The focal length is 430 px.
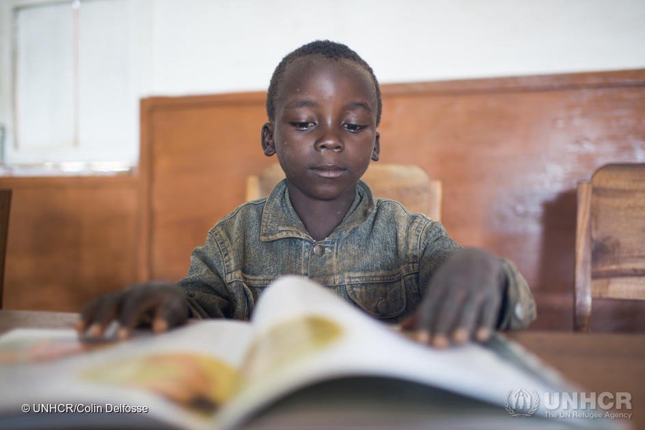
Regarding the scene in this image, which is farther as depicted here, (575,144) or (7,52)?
(7,52)

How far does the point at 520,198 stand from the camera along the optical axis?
3.88ft

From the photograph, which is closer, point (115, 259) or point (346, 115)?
point (346, 115)

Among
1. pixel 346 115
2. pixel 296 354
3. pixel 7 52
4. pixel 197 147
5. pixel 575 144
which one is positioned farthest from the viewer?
pixel 7 52

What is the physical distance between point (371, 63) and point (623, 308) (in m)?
0.96

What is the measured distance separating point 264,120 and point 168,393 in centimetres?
119

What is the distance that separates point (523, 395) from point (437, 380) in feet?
0.15

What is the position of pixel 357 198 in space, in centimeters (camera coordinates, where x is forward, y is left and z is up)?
(72, -6, 3)

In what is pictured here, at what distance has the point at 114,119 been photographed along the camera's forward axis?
1.59 m

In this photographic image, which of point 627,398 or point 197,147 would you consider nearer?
point 627,398

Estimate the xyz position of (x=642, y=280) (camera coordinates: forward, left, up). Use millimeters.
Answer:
(649, -484, -99)

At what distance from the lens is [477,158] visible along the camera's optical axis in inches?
47.4

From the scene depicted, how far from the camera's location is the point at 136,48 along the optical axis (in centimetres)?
151

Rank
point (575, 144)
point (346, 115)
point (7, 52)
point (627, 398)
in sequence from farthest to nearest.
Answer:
point (7, 52) > point (575, 144) > point (346, 115) > point (627, 398)

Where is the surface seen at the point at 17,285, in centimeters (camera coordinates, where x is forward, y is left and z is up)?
(155, 110, -26)

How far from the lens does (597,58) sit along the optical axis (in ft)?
3.76

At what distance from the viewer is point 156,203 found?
143cm

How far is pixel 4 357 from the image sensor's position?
10.7 inches

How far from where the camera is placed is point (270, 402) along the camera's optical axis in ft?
0.69

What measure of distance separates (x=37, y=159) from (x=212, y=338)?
5.61 feet

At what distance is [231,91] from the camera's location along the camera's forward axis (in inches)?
54.4

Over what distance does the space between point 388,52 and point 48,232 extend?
132cm

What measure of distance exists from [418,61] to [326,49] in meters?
0.66
